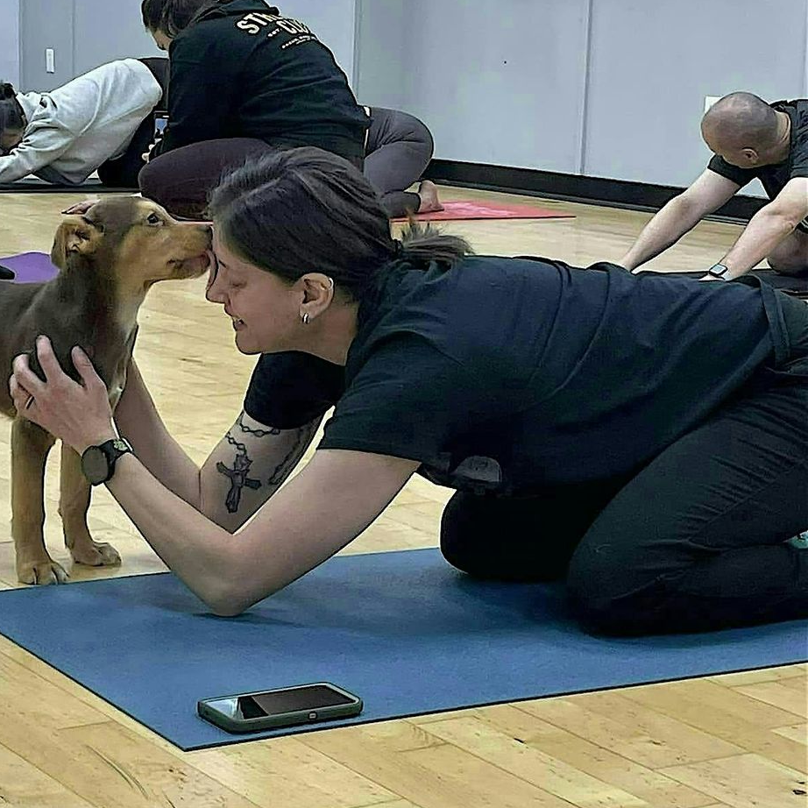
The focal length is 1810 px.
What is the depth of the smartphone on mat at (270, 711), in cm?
233.6
